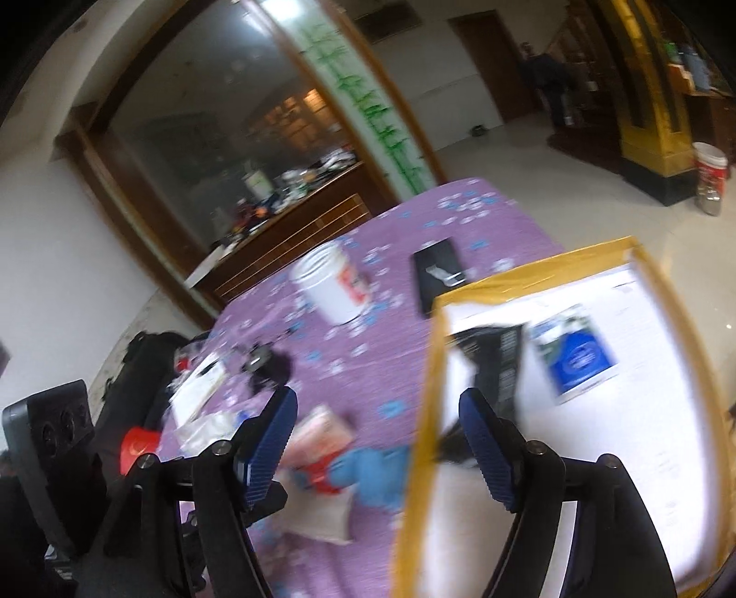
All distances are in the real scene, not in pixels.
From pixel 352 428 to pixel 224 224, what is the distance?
1541mm

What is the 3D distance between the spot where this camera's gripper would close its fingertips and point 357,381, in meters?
0.217

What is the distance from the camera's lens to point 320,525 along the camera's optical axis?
0.205 meters

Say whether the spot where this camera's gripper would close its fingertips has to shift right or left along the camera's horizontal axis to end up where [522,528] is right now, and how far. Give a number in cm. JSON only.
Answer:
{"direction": "right", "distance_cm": 3.2}

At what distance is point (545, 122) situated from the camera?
107.82 inches

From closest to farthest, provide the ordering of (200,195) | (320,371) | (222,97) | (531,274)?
(531,274) < (320,371) < (222,97) < (200,195)

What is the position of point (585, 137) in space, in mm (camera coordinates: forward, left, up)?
(1673, -1954, 1657)

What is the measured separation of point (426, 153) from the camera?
3.747 ft

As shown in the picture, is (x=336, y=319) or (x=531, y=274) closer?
(x=531, y=274)

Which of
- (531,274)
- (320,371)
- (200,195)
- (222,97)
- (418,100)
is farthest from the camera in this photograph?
(418,100)

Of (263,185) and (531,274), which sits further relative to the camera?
(263,185)

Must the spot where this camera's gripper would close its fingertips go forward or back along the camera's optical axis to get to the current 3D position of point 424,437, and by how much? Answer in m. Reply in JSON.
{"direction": "forward", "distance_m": 0.072}

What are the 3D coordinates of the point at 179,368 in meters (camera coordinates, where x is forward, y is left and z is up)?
(1.200, 1.019, -0.273)

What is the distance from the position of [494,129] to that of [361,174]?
3702 millimetres

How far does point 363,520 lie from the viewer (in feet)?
0.680

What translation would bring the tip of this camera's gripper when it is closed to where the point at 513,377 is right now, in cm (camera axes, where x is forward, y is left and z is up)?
(7.5, -10.9, -1.3)

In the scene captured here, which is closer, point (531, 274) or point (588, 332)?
point (588, 332)

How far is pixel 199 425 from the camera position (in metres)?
0.337

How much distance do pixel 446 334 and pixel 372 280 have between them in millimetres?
242

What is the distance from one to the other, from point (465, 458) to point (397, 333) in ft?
0.662

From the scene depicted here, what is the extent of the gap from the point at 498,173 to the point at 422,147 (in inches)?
63.95

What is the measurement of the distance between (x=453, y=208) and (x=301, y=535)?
0.587 meters

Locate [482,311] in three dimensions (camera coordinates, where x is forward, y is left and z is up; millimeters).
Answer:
(292, -117, 4)

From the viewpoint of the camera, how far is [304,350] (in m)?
0.447

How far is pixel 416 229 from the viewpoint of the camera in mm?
542

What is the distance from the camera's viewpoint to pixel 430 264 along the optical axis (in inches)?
16.69

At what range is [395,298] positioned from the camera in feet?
1.383
